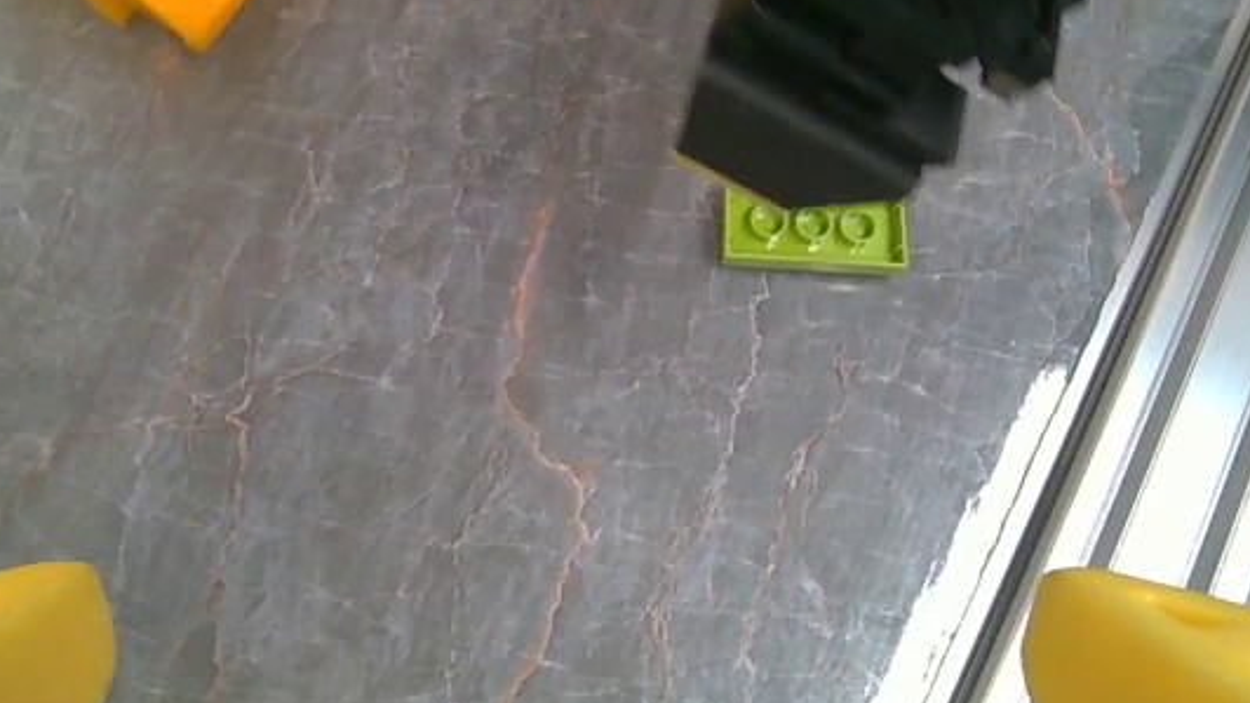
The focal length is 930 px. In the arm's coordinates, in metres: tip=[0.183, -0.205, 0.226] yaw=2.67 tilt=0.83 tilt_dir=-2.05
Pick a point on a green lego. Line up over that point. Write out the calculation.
Green lego: pixel (863, 238)
Spot straight below the gripper: (565, 624)
Offset right in the picture ≈ 0.107 m
Offset up in the picture ≈ 0.127 m
Picture right, in the arm's axes = (cos(yaw), sin(yaw)) = (cos(2.67), sin(2.67)) = (-0.891, 0.454)
Picture up, in the arm's axes = (-sin(yaw), cos(yaw)) = (-0.454, -0.891)
Move = offset right × picture right + offset up × picture up = 0.107 × (-0.891, 0.454) + 0.127 × (-0.454, -0.891) = (-0.153, -0.065) m
Target = tip + move = (0.183, -0.205) + (-0.153, -0.065) = (0.030, -0.270) m
Distance to move = √((-0.153)² + (-0.065)²) = 0.166 m
Lined up already (within 0.02 m)? 0.166 ≥ 0.02, so no
